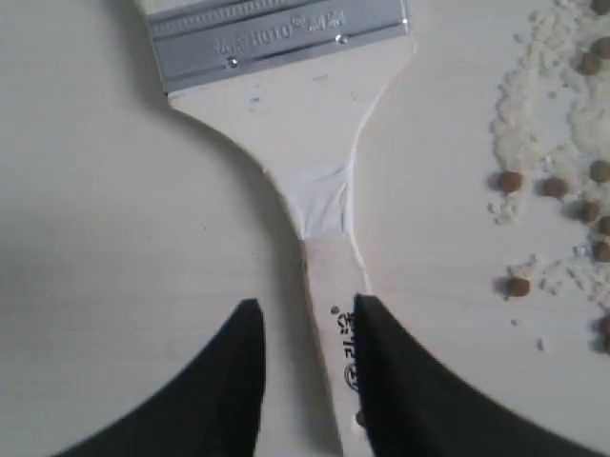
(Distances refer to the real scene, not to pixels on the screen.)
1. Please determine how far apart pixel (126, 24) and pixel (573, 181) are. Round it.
18 cm
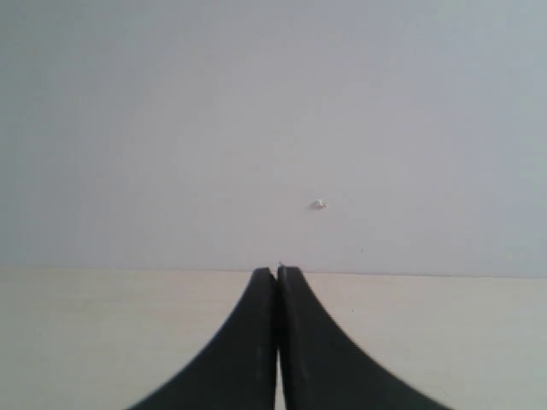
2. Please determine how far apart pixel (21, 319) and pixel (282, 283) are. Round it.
58 cm
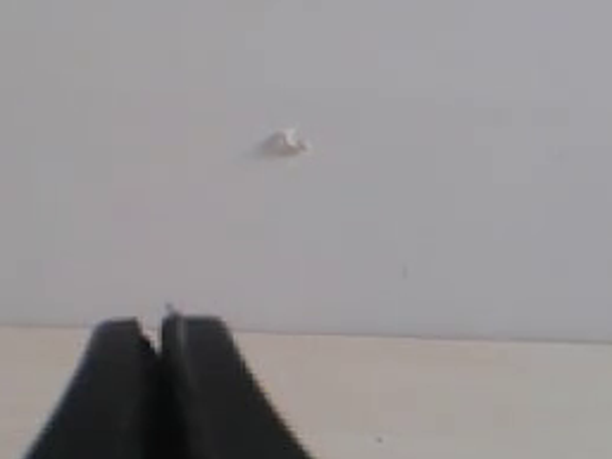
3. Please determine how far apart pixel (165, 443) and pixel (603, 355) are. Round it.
71 cm
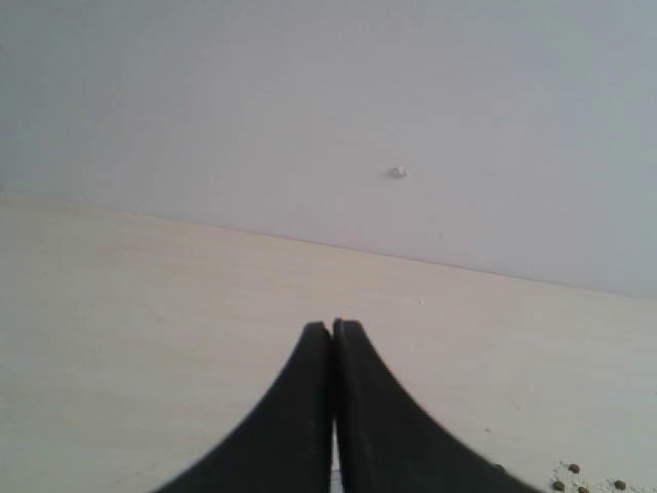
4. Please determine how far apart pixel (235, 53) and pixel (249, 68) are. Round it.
2 cm
